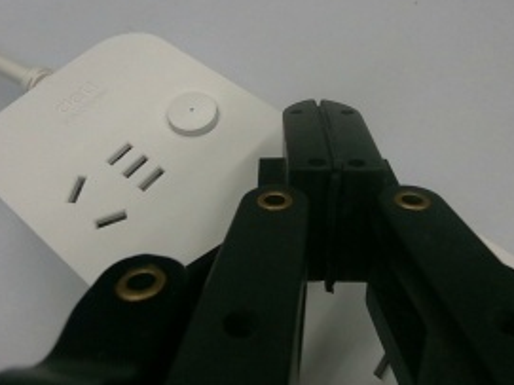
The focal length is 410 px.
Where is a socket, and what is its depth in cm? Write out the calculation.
Pixel: (114, 181)
Opposite edges: (44, 241), (213, 72)
Size in the image = sqrt((213 - 44)**2 + (241 - 72)**2) = 239 px
Actual size ~ 6.6 cm
Depth = focal length * actual size / size in the image = 410 * 6.6 / 239 = 11.3 cm
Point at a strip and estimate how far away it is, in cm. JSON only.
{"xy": [38, 167], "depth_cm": 11.1}
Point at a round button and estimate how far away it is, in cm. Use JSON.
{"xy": [192, 112], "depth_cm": 11.9}
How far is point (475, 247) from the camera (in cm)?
6.3
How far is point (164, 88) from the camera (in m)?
0.126
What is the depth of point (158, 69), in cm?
13.0
